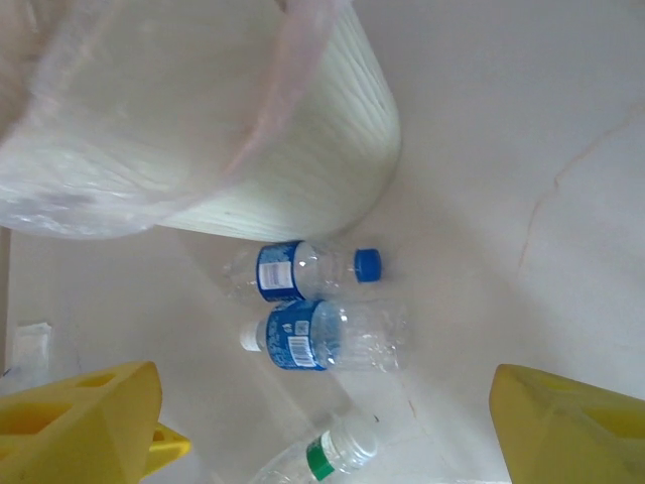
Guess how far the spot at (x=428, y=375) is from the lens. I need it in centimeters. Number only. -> 34.4
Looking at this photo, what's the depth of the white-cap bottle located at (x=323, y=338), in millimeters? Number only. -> 332
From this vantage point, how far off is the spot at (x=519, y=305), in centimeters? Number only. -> 32.0
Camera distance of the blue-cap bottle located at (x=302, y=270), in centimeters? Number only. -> 35.8
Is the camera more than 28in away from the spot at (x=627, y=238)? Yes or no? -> No
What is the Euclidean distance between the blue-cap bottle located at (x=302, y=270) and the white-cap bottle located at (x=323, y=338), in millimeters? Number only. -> 63
